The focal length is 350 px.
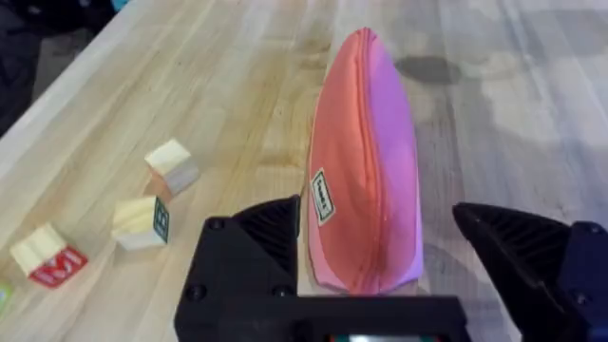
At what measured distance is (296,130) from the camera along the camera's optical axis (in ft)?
1.122

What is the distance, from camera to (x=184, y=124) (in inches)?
13.94

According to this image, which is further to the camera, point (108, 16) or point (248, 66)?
point (108, 16)

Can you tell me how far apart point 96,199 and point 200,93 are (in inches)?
6.06

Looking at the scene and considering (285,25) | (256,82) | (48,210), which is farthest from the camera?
(285,25)

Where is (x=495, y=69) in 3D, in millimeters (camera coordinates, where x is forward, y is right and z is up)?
(388, 218, 118)

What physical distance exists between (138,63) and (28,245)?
0.259 m

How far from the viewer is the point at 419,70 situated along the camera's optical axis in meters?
0.392

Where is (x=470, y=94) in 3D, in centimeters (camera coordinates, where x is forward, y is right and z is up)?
(36.4, 17.8, 8.5)

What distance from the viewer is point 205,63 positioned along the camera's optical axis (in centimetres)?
41.8

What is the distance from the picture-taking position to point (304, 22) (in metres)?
0.464

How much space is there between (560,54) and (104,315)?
522 millimetres

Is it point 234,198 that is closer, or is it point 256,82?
point 234,198

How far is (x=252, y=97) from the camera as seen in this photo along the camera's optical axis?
0.376 m

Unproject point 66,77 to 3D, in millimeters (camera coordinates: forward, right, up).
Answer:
(414, -281, 117)

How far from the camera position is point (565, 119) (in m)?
0.337

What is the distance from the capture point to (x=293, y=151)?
32.6 centimetres

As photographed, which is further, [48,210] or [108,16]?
[108,16]

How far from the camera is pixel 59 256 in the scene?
0.244m

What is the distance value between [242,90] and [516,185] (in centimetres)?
28.2

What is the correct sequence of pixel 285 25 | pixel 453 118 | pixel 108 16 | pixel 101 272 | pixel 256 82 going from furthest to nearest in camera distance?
pixel 108 16 > pixel 285 25 > pixel 256 82 > pixel 453 118 > pixel 101 272

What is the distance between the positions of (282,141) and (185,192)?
0.101 meters

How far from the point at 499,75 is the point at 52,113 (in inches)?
19.26
